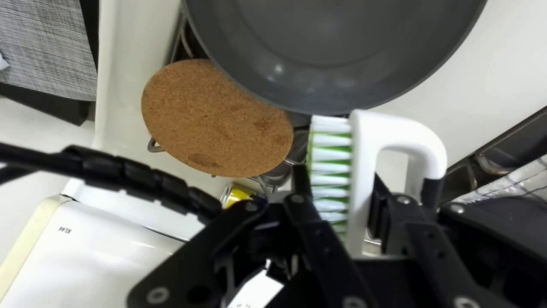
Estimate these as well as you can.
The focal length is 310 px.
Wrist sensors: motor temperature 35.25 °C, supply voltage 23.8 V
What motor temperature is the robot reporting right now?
35.25 °C

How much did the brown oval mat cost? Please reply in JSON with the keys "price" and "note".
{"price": null, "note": "The photo doesn't show what the mat cost, so I can't tell."}

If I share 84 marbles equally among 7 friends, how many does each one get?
Each friend gets 12 marbles.

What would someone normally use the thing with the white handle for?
Scrubbing things clean

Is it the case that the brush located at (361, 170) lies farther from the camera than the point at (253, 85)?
Nope.

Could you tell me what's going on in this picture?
A black robotic gripper holds a white-handled brush with green and white bristles above a pale surface, near a round dark grey pan-like object and a brown cork-like oval mat.

